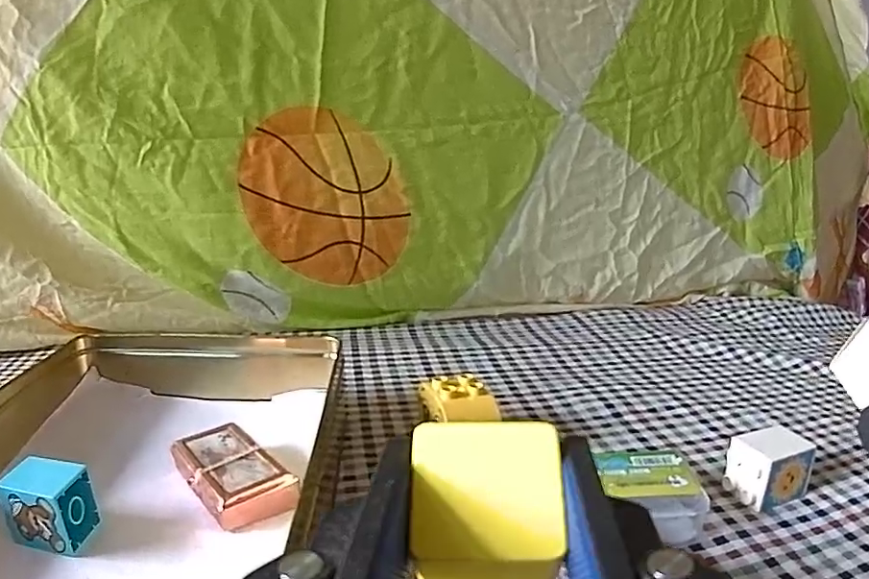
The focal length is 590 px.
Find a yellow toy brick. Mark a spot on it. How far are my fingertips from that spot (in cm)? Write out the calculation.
Where the fingertips would meet: at (483, 459), depth ≈ 13.1 cm
Yellow toy brick: at (455, 397), depth ≈ 32.1 cm
Ahead = object depth − fingertip depth = 32.1 − 13.1 = 19.0 cm
Right of the fingertips ≈ -1.6 cm
Down from the fingertips ≈ 1.5 cm
Distance = √(ahead² + right² + down²) = √(19.0² + (-1.6)² + 1.5²) = 19.1 cm
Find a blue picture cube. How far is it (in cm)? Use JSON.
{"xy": [50, 510], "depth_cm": 18.7}
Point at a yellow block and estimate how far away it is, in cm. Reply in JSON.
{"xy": [488, 500], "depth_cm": 10.4}
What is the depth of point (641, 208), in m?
0.613
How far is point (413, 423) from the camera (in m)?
0.370
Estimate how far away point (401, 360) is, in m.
0.482
